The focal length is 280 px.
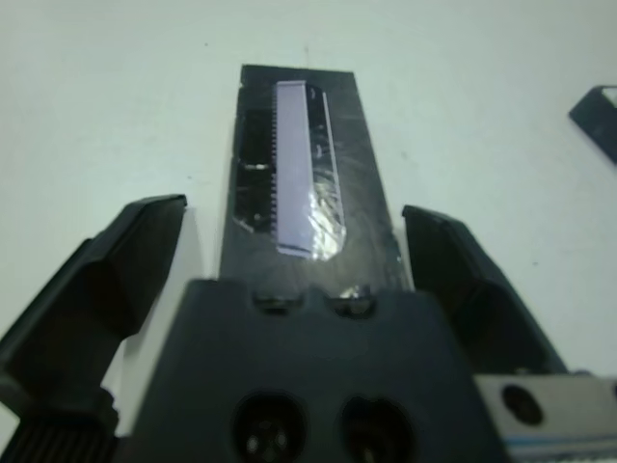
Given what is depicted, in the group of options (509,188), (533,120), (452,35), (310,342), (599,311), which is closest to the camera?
(310,342)

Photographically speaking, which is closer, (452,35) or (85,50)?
(85,50)

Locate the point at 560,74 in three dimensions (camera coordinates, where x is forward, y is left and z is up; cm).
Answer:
(20.6, -20.0, 11.9)

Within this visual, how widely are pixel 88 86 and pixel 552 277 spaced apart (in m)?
0.250

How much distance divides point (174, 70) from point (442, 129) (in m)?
0.160

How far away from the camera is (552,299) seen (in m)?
0.110

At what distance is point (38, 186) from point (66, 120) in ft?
0.143

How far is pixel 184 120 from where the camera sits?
15.2cm

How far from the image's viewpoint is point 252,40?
0.624 ft

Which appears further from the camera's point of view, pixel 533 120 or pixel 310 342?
pixel 533 120

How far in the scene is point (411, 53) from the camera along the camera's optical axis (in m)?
0.196

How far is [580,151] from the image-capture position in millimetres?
161

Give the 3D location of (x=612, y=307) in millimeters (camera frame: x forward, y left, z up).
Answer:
(112, -131, -31)

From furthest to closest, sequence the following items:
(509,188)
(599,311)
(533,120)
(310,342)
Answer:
(533,120) → (509,188) → (599,311) → (310,342)

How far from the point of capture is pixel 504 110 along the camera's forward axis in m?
0.172

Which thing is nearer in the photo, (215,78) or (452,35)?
(215,78)

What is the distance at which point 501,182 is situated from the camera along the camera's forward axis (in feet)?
0.460

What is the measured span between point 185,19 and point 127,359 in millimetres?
218

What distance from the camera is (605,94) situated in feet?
0.520

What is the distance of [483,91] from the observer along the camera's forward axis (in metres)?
0.180

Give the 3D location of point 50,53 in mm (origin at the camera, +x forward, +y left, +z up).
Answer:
(174, 154, 114)

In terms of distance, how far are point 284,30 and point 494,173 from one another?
0.539ft

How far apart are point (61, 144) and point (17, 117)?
3.7cm
